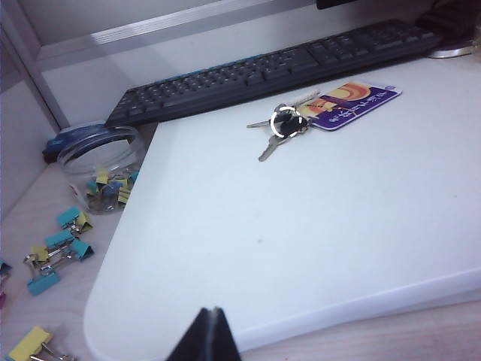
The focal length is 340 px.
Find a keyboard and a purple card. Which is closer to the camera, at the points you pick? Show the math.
Keyboard: at (263, 71), depth: about 45.8 cm
Purple card: at (353, 104), depth: about 36.5 cm
Comparison: 36.5 < 45.8
Answer: purple card
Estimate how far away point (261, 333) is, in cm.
18.5
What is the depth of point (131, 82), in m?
0.57
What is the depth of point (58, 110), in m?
0.59
